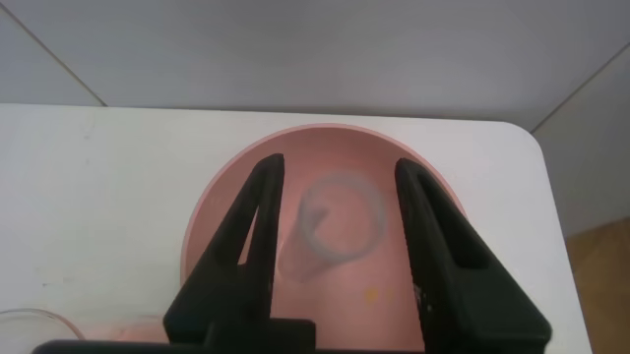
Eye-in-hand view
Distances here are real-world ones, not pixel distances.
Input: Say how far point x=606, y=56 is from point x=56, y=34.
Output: 37.6 cm.
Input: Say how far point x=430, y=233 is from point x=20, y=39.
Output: 30.3 cm.
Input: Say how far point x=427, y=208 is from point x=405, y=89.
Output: 17.2 cm.
